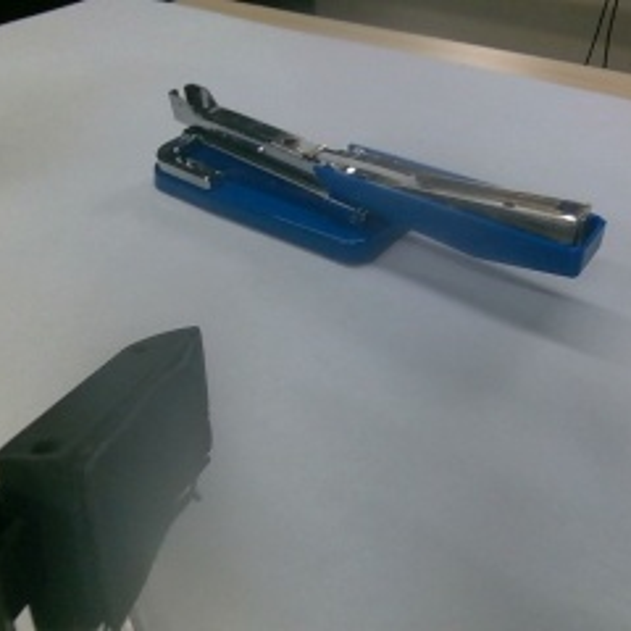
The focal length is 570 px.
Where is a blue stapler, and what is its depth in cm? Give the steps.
Pixel: (335, 201)
Edges: (357, 261), (389, 155)
Span in the image = √((389 − 357)² + (261 − 155)²) = 111 px
True span ≈ 4.5 cm
Distance from the camera = focal length × true span ÷ span in the image = 570 × 4.5 ÷ 111 = 23.1 cm
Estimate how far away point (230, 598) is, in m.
0.140
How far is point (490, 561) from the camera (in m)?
0.146
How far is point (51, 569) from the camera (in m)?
0.062
